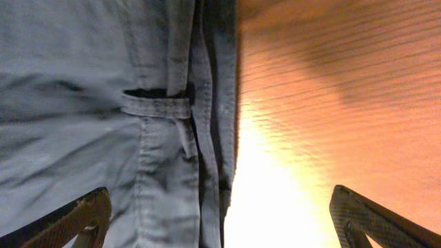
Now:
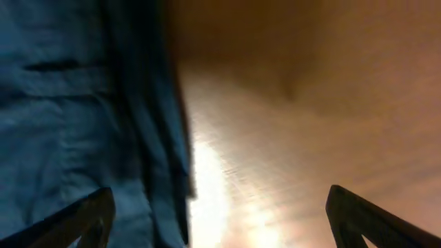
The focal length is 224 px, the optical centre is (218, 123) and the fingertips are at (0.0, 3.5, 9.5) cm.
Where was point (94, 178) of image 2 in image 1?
[159, 183]
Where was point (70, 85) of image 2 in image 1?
[157, 109]
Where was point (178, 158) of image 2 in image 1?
[226, 175]
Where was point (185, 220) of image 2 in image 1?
[222, 226]
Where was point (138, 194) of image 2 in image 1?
[192, 200]
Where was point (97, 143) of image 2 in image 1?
[166, 153]
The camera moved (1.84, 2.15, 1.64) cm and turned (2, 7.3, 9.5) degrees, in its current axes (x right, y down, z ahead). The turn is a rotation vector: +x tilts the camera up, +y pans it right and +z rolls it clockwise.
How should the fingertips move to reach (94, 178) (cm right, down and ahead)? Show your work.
Match in image 1: (159, 183)
Lens distortion: small
Without the rotation = (159, 183) rotated by (-2, -7.3, -9.5) degrees = (139, 206)
Disparity in x = 139 - 94 = 45 px
Pixels from centre = 139 - 218 = -79 px
Depth = (focal length * move right - pixels from centre * move ahead) / disparity = (224 * 1.84 - (-79) * 1.64) / 45 = (412.16 - (-129.56)) / 45 = 541.72 / 45 = 12.0 cm
Right of the camera = (x - centre x) * depth / focal length = (94 - 218) * 12.0 / 224 = -6.6 cm
Down from the camera = (y - centre y) * depth / focal length = (178 - 123) * 12.0 / 224 = 2.9 cm
Offset = (right, down, depth) - fingertips = (-6.6, 2.9, 12.0) - (0.0, 3.5, 9.5) = (-6.6, -0.6, 2.5) cm
Between the fingers? no
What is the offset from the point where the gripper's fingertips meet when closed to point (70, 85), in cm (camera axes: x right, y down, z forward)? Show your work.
Match in image 1: (157, 109)
Lens distortion: small
Without the rotation = (157, 109) rotated by (-2, -7.3, -9.5) degrees = (124, 129)
Disparity in x = 124 - 70 = 54 px
Pixels from centre = 124 - 218 = -94 px
Depth = (focal length * move right - pixels from centre * move ahead) / disparity = (224 * 1.84 - (-94) * 1.64) / 54 = (412.16 - (-154.16)) / 54 = 566.32 / 54 = 10.5 cm
Right of the camera = (x - centre x) * depth / focal length = (70 - 218) * 10.5 / 224 = -6.9 cm
Down from the camera = (y - centre y) * depth / focal length = (85 - 123) * 10.5 / 224 = -1.8 cm
Offset = (right, down, depth) - fingertips = (-6.9, -1.8, 10.5) - (0.0, 3.5, 9.5) = (-6.9, -5.3, 1.0) cm
Between the fingers? no
